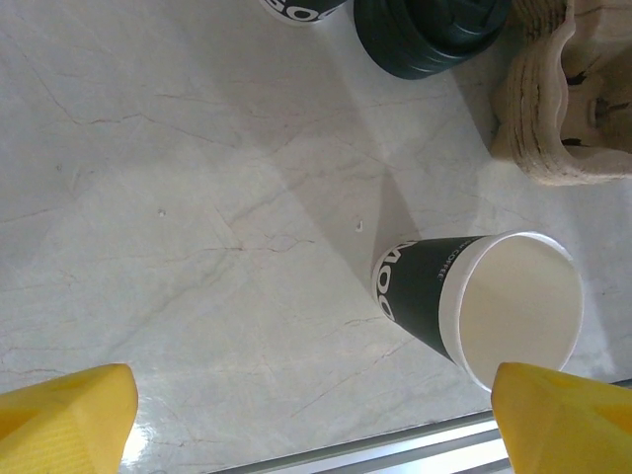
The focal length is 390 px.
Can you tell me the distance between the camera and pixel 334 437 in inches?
11.36

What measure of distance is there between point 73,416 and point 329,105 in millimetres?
247

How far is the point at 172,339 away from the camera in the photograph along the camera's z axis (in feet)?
0.81

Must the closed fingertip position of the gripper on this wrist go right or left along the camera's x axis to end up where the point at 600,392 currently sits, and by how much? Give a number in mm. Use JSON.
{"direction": "right", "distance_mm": 55}

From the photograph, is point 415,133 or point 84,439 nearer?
point 84,439

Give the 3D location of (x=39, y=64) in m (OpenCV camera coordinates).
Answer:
(-0.152, -0.098, 0.215)

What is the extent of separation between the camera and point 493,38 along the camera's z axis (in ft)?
0.81

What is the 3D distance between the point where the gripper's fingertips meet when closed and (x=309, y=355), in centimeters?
19.2

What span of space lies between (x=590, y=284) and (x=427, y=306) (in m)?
0.26

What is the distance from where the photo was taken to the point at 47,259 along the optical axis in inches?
8.72

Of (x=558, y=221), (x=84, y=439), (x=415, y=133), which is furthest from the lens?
(x=558, y=221)

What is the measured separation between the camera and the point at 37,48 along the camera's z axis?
21.5 centimetres

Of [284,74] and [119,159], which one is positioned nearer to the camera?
[119,159]

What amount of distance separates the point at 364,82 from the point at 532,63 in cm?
11.3

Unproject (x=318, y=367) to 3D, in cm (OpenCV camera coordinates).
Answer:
(0.6, 9.4, 28.1)

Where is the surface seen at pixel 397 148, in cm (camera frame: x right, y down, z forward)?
(6.6, -6.8, 29.4)

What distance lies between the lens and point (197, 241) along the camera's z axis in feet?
0.82

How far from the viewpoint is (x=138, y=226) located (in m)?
0.24

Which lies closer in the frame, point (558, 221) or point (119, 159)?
point (119, 159)

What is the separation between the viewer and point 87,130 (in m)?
0.23

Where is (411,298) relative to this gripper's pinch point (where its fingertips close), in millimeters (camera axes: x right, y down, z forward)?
(60, 1, 139)

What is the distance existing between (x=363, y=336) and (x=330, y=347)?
28 mm

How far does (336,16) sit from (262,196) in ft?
0.46

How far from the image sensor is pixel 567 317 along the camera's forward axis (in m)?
0.22

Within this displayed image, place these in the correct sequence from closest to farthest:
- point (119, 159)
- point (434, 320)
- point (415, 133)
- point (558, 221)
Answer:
point (434, 320) → point (119, 159) → point (415, 133) → point (558, 221)

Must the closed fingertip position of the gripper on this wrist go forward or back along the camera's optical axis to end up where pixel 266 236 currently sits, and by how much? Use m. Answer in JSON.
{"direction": "forward", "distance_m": 0.171}

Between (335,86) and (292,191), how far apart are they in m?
0.08
